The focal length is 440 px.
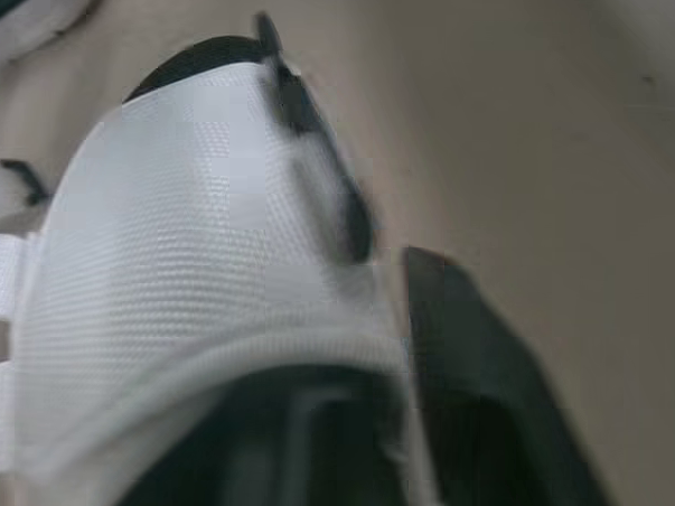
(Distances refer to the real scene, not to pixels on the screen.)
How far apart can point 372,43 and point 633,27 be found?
84mm

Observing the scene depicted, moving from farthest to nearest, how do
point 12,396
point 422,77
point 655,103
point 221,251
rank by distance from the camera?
1. point 422,77
2. point 655,103
3. point 12,396
4. point 221,251

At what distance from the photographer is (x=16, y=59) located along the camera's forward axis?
0.926ft

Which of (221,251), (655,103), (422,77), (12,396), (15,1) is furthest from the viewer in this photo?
(15,1)

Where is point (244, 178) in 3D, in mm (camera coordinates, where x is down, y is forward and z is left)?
(-12, 73, 15)

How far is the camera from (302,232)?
0.068 m

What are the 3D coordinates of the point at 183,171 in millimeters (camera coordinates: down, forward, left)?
(-14, 78, 27)

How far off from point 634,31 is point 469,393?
0.413 ft

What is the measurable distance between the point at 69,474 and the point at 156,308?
36 mm

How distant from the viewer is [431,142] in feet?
0.451

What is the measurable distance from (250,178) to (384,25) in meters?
0.126

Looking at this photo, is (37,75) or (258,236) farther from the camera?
(37,75)

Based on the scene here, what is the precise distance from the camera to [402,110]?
0.483 ft

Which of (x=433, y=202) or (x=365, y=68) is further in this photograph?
(x=365, y=68)

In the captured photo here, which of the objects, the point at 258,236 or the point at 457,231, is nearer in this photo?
the point at 258,236

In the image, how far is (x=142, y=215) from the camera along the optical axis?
0.248ft

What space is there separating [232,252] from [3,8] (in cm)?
29.9

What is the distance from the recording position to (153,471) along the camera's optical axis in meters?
0.065

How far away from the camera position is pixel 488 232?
118 mm

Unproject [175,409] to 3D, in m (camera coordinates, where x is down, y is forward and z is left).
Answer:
(0.023, 0.065, 0.024)

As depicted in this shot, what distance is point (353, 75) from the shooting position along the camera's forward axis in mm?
163

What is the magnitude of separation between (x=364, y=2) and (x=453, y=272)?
0.141 meters

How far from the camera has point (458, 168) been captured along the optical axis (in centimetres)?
13.0
